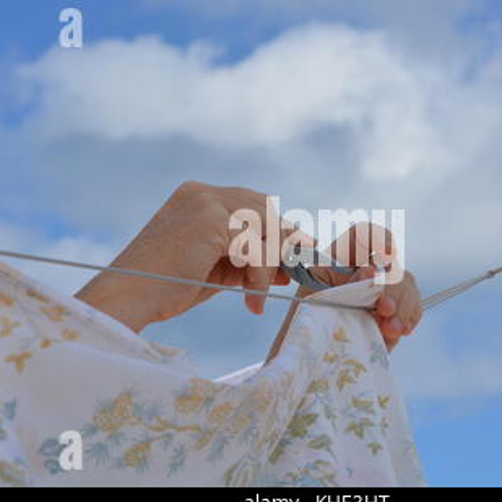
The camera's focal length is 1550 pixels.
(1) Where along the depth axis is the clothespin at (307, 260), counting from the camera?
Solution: 119.8 cm.
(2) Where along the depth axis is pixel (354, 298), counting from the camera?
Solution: 113.3 cm.
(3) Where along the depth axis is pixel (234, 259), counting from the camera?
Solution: 122.5 cm.
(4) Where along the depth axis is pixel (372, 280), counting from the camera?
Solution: 114.3 cm.
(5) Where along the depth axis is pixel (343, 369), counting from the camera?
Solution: 110.1 cm.
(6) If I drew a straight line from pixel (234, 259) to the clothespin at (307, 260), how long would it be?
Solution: 6.4 cm.
